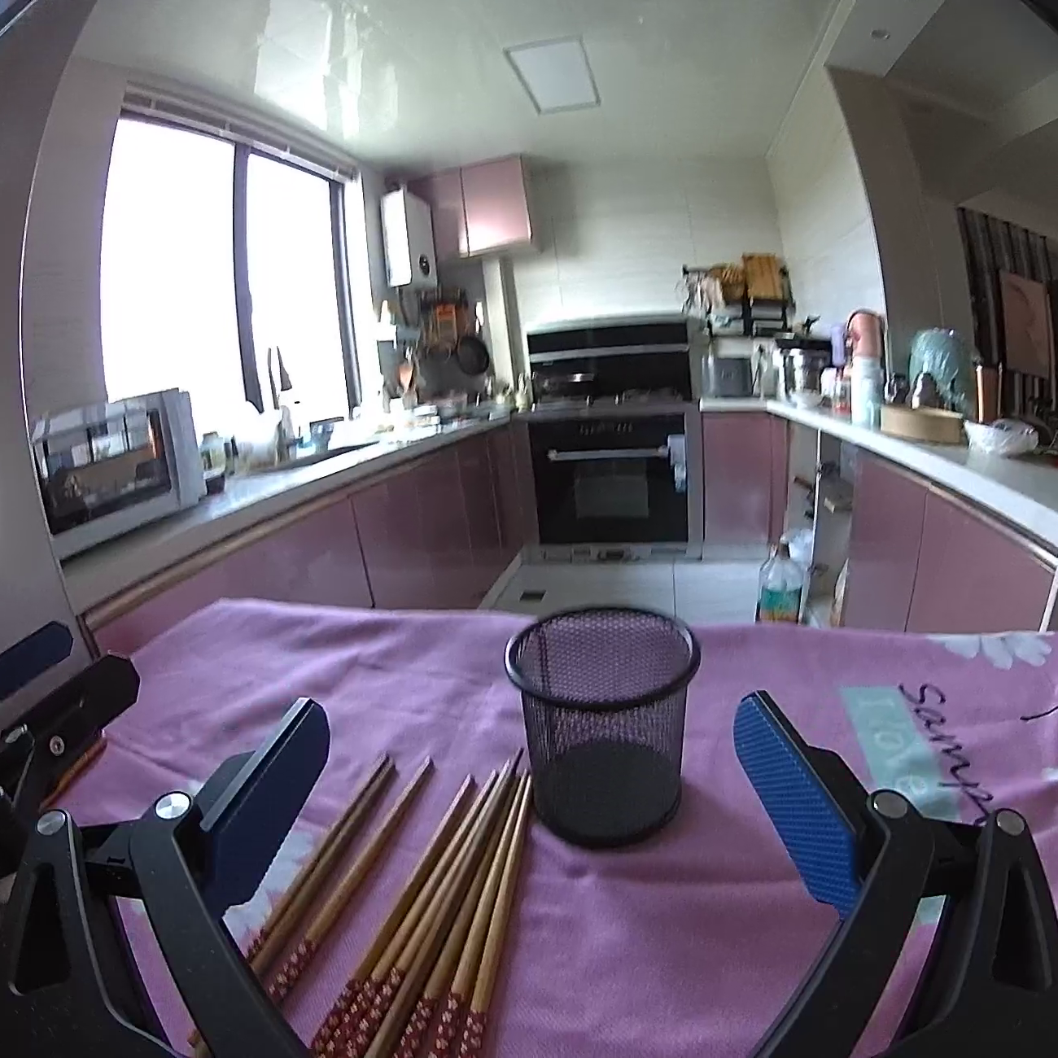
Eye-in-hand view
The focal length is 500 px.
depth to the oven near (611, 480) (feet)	7.8
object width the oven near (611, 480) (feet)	2.6
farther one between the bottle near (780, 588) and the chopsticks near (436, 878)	bottle
